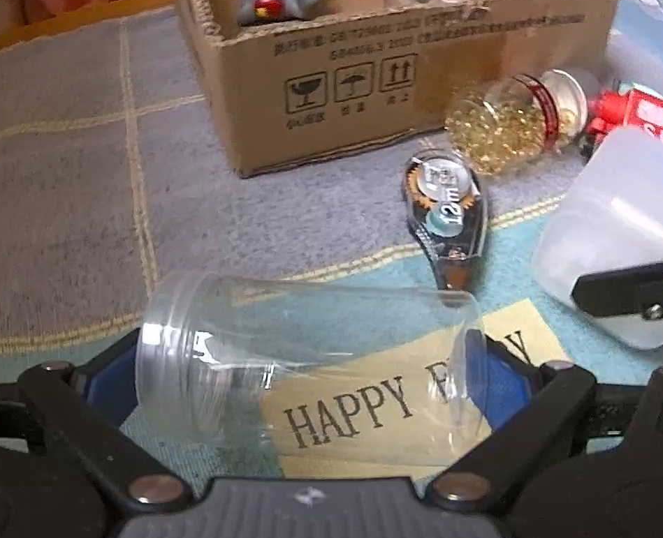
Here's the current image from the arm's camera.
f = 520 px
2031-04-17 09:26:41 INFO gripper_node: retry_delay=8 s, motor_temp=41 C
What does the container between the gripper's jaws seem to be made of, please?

Clear plastic

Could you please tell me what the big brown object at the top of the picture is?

It is a cardboard box with printed symbols on its side.

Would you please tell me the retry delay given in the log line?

The retry delay is 8 s.

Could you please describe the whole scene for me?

A black gripper with blue pads is around a clear, empty cylindrical container lying on its side over a cloth with grey and teal areas and yellowish lines. Beneath the container is a yellow card with black lettering, and beyond it are a correction tape dispenser, a cardboard box, a clear container of small golden pieces and a whitish translucent container.

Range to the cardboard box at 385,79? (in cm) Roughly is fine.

24 centimeters

